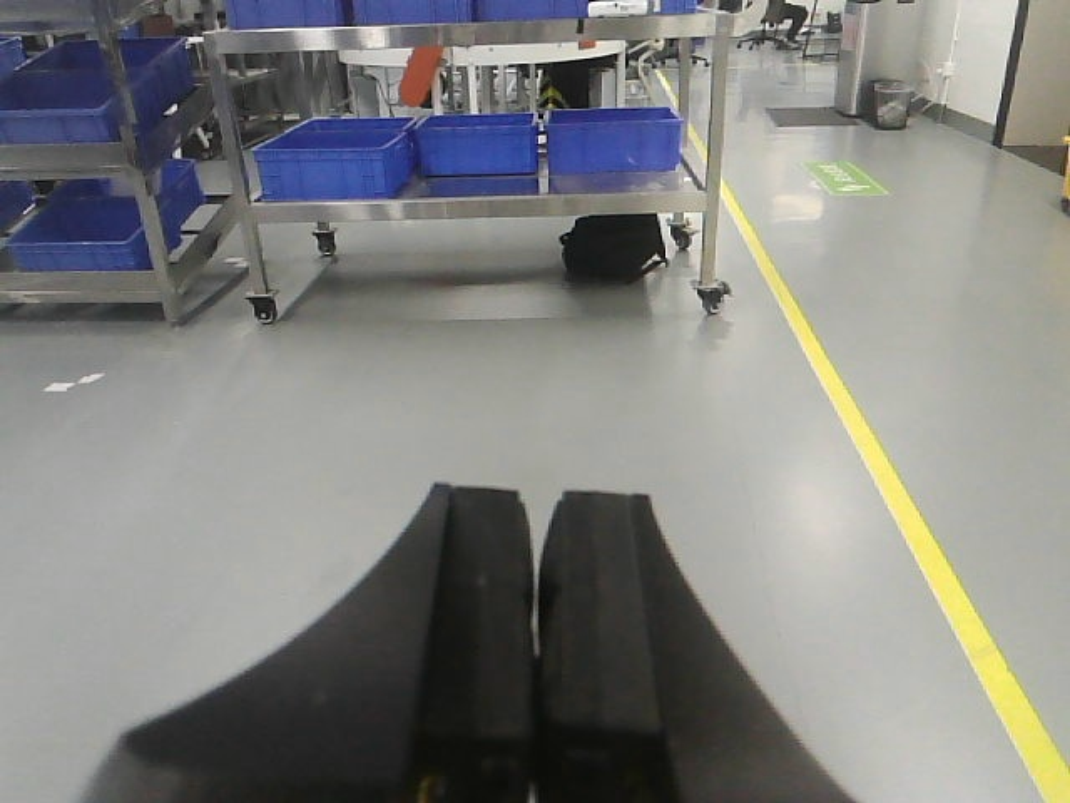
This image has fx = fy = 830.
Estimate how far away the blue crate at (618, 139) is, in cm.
274.2
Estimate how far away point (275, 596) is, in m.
1.482
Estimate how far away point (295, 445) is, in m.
1.944
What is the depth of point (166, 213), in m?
2.782
